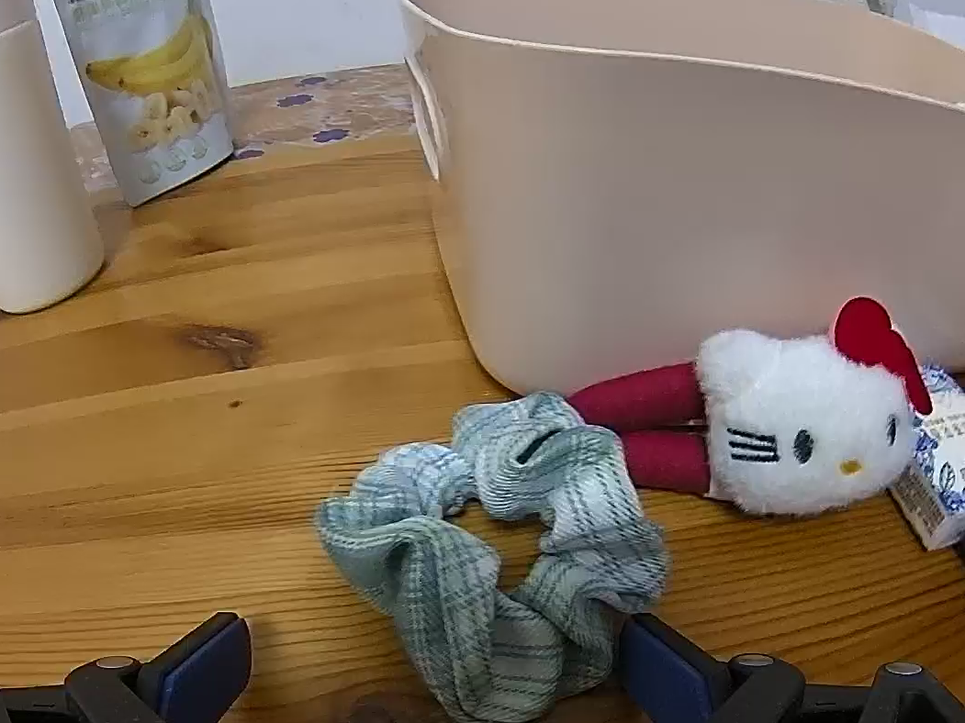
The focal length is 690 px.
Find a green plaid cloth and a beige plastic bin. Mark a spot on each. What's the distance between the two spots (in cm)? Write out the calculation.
Green plaid cloth: pixel (496, 655), depth ≈ 13.6 cm
Beige plastic bin: pixel (659, 162), depth ≈ 13.9 cm
Difference across the image ≈ 11.4 cm
Depth difference = 13.9 - 13.6 = 0.3 cm
Total distance = √(difference across the image² + depth difference²) = √(11.4² + 0.3²) = 11.4 cm
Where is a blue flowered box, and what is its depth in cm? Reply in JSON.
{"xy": [960, 465], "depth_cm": 16.5}
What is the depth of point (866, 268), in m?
0.16
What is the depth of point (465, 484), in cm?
16.9
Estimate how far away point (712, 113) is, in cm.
12.8
